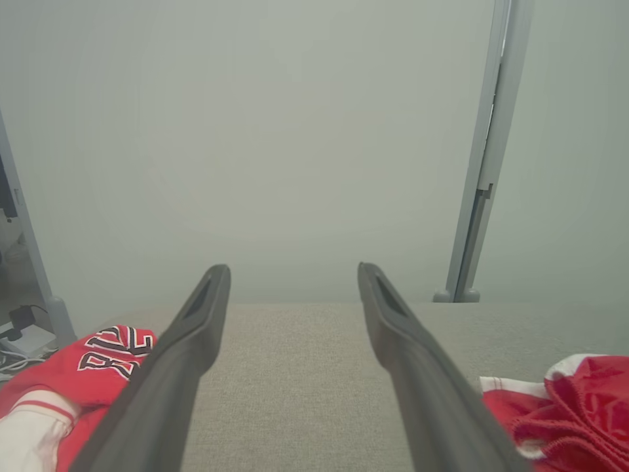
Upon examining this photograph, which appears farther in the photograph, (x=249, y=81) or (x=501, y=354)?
(x=249, y=81)

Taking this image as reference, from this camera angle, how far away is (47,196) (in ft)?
2.154

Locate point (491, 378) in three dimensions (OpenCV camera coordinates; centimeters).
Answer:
(16.6, 13.4, 30.0)

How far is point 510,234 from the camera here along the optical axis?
0.765 meters

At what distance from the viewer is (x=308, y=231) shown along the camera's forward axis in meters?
0.727

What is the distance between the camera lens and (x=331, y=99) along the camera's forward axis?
0.644 metres

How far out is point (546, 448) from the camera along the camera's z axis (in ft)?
0.743

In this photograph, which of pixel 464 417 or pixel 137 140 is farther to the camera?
pixel 137 140

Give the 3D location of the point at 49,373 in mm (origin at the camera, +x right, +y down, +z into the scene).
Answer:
(-227, 118, 253)

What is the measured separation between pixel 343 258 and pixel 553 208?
489 mm

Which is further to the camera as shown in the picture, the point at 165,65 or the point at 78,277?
the point at 78,277

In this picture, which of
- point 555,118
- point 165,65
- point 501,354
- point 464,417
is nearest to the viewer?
point 464,417

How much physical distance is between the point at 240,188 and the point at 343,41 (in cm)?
34.4

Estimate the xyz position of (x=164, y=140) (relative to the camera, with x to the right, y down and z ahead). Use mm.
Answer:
(-304, -193, 642)

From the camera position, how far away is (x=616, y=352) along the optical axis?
0.377 meters

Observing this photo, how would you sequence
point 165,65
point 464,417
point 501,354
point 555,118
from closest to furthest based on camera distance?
point 464,417
point 501,354
point 165,65
point 555,118

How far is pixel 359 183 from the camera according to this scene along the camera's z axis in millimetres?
701

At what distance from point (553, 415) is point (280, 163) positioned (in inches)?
22.83

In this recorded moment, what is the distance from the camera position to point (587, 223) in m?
0.757

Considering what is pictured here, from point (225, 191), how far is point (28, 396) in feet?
1.674

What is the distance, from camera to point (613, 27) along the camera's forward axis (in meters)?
0.624

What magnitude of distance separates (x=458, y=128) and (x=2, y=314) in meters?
1.648

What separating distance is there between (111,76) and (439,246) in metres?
0.773
